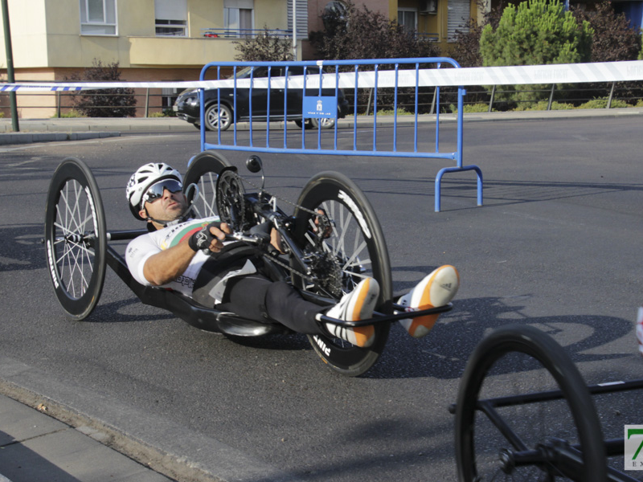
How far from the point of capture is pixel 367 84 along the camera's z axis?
378 inches

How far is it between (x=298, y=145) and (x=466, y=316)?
12214 millimetres

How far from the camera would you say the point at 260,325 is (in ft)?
13.8

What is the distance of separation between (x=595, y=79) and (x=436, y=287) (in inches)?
182

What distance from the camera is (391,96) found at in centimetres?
2800

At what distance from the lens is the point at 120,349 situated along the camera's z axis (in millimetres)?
4727

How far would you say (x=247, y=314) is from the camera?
4144 mm

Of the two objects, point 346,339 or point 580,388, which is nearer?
point 580,388

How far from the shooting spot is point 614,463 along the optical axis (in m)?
2.74

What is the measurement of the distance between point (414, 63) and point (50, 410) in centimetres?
616

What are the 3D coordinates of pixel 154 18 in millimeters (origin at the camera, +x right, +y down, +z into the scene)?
(-6910, -9241, 35210)

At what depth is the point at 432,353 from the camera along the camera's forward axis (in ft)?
14.8

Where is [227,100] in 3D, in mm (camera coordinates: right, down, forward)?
(-2528, -3774, 22787)

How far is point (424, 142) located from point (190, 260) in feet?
45.0

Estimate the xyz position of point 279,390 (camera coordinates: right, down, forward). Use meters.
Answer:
(-0.20, 0.71, 4.08)

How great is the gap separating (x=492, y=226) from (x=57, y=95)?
2491cm

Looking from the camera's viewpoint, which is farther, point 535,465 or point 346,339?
point 346,339

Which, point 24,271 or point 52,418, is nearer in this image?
point 52,418

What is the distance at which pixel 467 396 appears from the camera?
261 centimetres

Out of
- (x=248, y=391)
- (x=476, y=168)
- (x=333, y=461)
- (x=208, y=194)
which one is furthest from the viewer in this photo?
(x=476, y=168)

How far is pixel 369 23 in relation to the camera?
115ft

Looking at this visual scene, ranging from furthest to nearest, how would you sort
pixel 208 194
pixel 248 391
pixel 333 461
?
pixel 208 194 > pixel 248 391 > pixel 333 461

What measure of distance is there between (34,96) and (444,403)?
31194 millimetres
